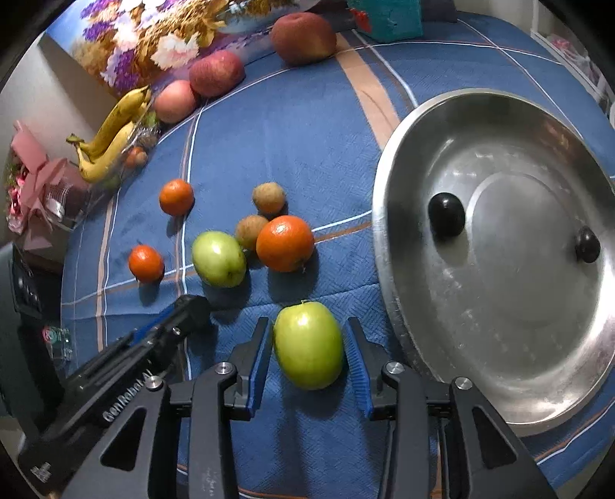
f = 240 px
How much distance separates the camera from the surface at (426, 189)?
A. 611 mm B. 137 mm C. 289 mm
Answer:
B.
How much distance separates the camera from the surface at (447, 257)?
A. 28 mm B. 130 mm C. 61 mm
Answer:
B.
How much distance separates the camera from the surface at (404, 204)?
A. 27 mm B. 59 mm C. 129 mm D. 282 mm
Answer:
C.
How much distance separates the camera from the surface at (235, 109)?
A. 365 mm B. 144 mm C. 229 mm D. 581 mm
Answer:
C.
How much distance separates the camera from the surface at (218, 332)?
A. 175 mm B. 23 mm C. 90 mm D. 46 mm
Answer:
A.
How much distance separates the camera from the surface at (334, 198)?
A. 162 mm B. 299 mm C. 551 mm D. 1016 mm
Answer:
A.
